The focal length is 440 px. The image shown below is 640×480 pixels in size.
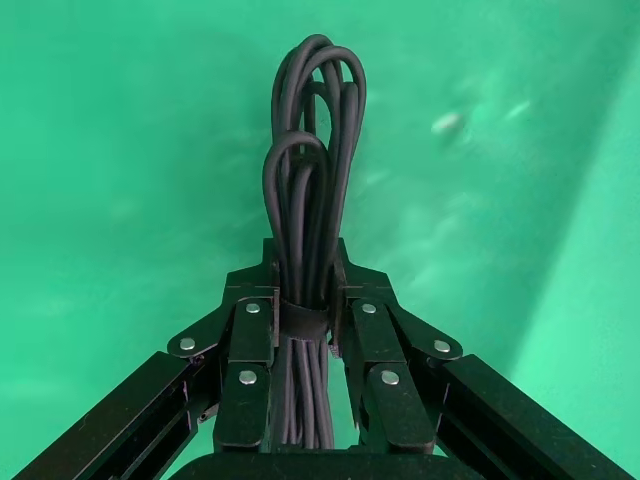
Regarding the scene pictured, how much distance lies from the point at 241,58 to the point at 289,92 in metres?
0.055

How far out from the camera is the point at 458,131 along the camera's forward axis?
0.596ft

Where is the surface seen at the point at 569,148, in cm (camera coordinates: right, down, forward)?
(9.8, -3.6, 18.2)

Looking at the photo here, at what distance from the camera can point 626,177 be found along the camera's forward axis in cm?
18.3

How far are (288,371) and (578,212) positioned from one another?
0.134 meters

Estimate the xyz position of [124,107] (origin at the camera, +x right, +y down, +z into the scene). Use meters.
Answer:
(-0.085, -0.058, 0.182)

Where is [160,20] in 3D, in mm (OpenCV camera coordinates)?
(-67, -91, 176)

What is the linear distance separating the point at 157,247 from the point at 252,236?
44 millimetres

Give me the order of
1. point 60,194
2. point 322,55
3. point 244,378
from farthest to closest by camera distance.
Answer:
1. point 60,194
2. point 322,55
3. point 244,378

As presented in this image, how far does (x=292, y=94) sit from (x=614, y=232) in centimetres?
14.4

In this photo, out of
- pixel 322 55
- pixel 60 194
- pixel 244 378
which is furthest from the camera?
pixel 60 194

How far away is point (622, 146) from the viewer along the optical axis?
181 mm

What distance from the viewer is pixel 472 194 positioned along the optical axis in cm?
18.6

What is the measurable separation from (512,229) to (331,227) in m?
0.087

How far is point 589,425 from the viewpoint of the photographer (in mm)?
202

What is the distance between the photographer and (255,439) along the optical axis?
0.079 metres

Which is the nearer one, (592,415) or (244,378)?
(244,378)

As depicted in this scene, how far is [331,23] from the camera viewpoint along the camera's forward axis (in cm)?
17.5

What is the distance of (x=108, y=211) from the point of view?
7.45 inches

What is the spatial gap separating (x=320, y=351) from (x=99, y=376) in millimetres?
120

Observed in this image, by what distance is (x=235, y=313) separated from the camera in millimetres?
119

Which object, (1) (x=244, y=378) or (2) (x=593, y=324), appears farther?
(2) (x=593, y=324)
